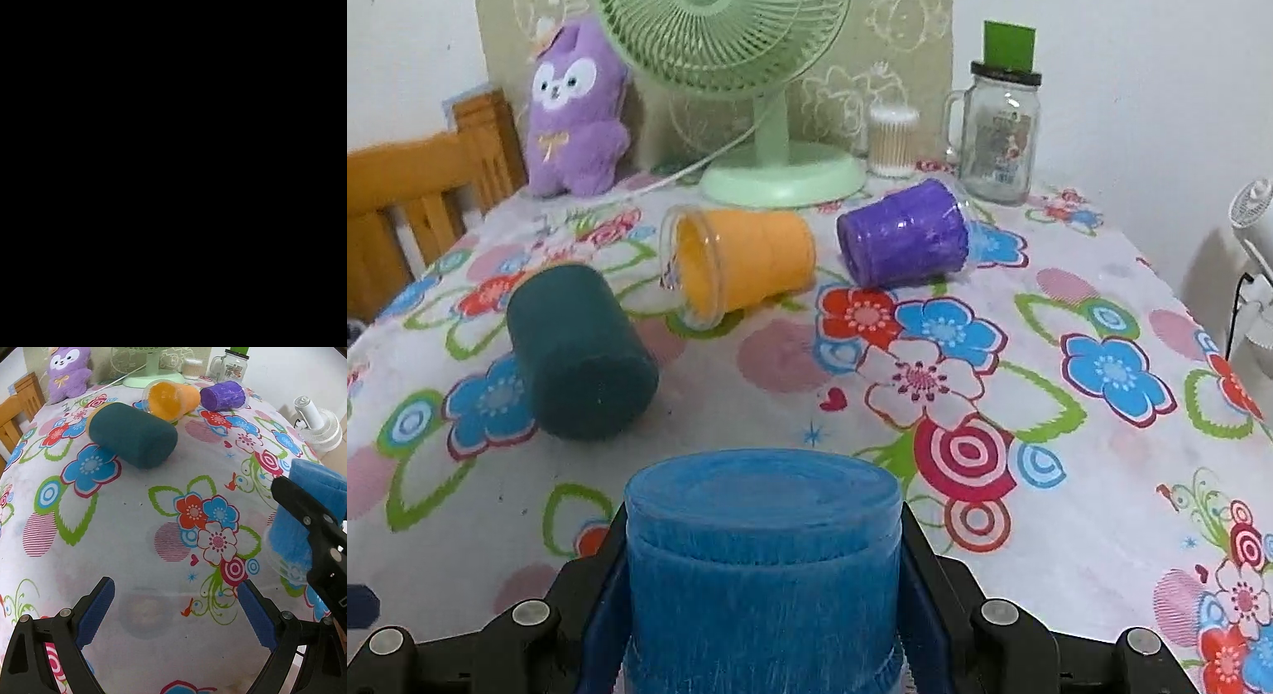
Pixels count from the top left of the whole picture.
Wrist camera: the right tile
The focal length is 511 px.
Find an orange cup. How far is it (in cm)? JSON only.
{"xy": [744, 262], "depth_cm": 28.7}
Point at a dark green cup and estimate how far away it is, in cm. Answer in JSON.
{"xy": [583, 362], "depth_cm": 22.1}
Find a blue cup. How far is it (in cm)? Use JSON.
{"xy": [765, 639], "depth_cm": 7.4}
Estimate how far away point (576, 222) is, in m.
0.485
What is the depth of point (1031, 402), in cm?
25.0
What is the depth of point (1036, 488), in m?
0.209
